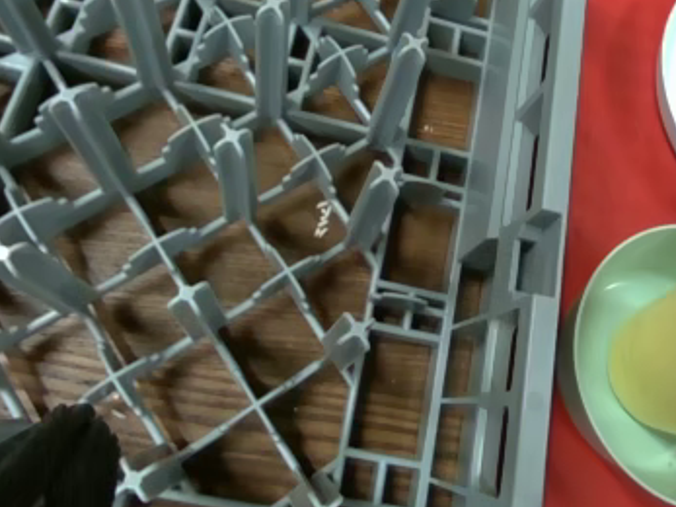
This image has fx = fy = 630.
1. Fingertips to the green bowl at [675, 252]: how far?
9.3in
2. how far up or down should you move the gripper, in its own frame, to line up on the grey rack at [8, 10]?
1.4in up
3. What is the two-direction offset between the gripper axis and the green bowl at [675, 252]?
4.8in to the right, 2.9in down
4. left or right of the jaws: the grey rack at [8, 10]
left
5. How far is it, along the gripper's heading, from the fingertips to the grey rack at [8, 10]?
7.2in
